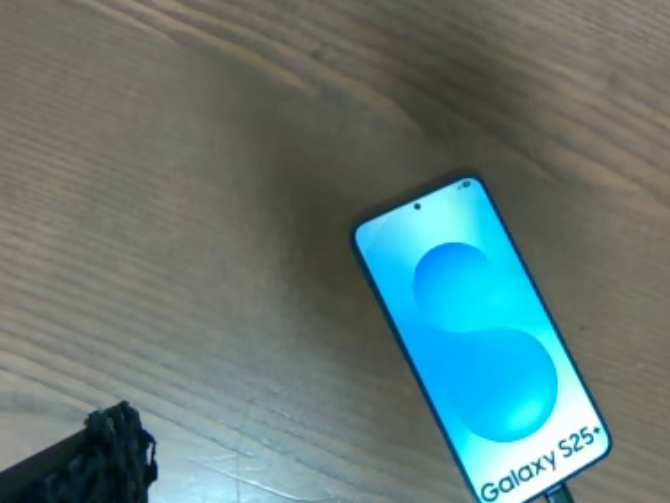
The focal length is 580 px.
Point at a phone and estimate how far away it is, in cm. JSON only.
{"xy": [499, 379], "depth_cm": 28.3}
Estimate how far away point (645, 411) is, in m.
0.301
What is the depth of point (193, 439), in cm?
26.4
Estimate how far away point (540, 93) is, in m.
0.326
